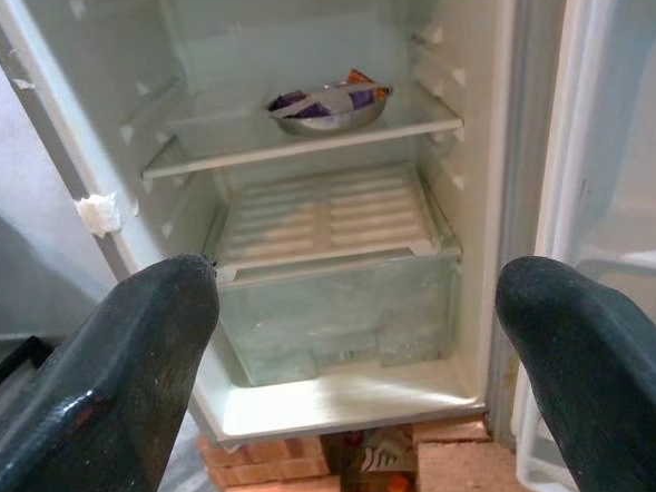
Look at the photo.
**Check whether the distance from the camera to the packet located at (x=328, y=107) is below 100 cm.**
Yes

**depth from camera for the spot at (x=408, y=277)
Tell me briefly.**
I'd say 62.1 cm.

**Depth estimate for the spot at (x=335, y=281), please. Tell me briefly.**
I'd say 62.0 cm.

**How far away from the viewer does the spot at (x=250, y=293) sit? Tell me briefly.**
The spot at (x=250, y=293) sits about 62.4 cm away.

